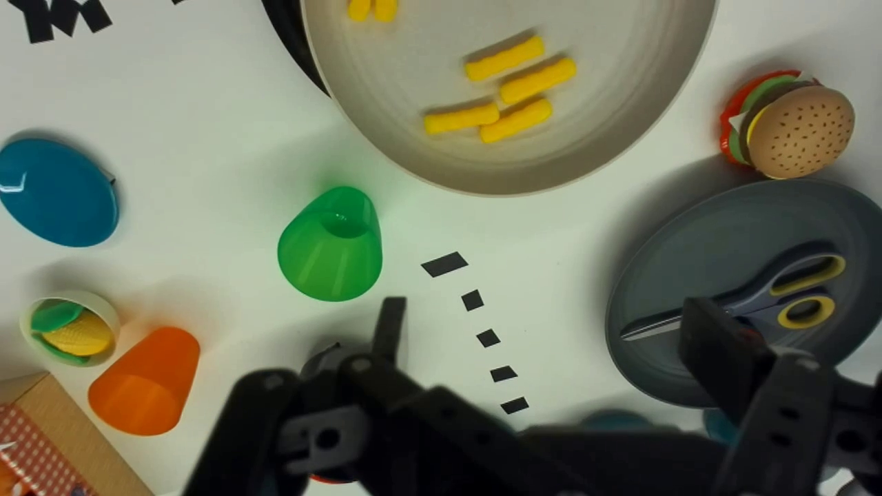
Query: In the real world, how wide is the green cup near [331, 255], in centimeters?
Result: 8.9 cm
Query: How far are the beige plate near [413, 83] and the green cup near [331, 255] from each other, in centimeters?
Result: 14.1 cm
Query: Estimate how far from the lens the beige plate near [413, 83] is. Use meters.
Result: 0.359 m
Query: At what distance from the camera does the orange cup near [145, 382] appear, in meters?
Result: 0.434 m
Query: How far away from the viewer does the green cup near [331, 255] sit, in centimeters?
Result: 38.5 cm
